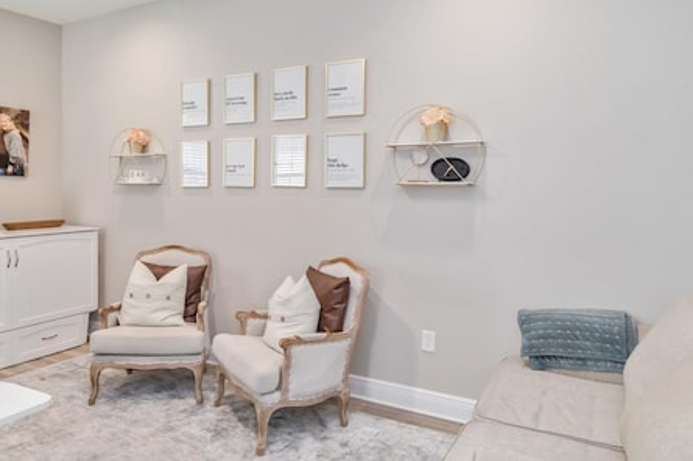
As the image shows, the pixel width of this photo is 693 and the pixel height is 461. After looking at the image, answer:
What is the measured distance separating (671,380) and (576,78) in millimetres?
1653

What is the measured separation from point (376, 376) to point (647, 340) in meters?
1.61

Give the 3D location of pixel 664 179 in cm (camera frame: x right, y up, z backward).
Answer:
(154, 25, -261)

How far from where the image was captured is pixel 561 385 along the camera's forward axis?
2.41 m

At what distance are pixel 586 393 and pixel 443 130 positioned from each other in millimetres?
1510

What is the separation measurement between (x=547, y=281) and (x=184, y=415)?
2.21 metres

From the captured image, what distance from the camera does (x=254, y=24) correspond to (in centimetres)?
360

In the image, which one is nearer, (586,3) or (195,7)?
(586,3)

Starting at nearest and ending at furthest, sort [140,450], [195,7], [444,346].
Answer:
[140,450] < [444,346] < [195,7]

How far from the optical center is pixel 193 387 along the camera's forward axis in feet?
11.5

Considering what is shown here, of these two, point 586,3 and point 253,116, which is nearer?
point 586,3

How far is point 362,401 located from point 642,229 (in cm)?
190

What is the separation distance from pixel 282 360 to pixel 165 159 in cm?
213

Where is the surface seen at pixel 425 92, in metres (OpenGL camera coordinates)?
(0.47, 0.84, -3.09)

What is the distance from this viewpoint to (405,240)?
10.6 feet

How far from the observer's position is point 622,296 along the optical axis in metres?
2.73

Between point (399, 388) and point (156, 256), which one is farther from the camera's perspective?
point (156, 256)

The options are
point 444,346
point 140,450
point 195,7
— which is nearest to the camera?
point 140,450

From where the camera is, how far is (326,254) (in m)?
3.46

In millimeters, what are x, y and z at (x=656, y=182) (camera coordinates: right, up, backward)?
(1511, 240, -2622)

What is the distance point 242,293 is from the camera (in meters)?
3.78

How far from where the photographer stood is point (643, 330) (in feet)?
8.48

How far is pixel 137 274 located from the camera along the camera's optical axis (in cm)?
362
